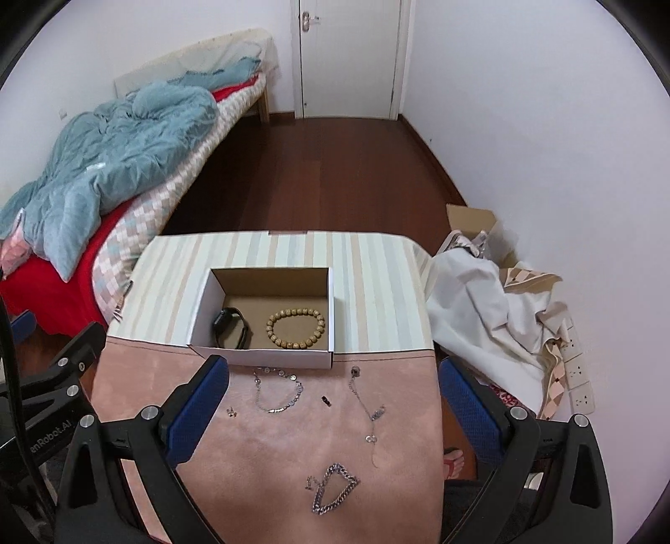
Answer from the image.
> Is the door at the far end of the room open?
No, the door at the far end of the room is closed.
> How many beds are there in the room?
There is one bed in the room.
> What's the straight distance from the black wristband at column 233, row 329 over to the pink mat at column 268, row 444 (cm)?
17.6 cm
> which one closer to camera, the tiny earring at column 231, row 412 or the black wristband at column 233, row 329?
the tiny earring
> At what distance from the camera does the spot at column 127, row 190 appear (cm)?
47.7 cm
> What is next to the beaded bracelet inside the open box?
A black wristband is next to the beaded bracelet in the box.
